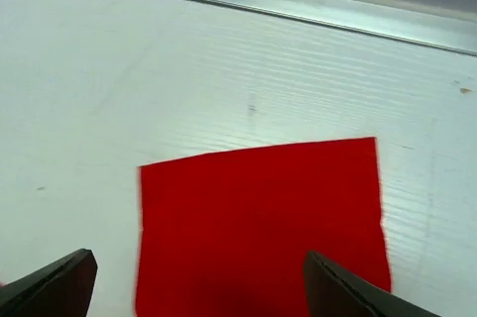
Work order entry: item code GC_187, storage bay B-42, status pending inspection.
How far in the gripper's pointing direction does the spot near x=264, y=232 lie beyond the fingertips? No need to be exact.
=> 0.08 m along the approach axis.
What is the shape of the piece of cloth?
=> The visible part of the cloth is roughly rectangular.
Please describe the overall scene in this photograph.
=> A red, cloth-like item lies flat on a pale surface that bears a few small marks. Two dark gripper fingers enter from the lower part of the view, and a metallic strip runs along the top edge.
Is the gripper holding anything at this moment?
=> No, the gripper's jaws are open and nothing is held between them.
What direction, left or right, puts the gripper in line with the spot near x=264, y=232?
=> Pretty sure it's right.
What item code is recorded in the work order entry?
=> The item code is GC_187.
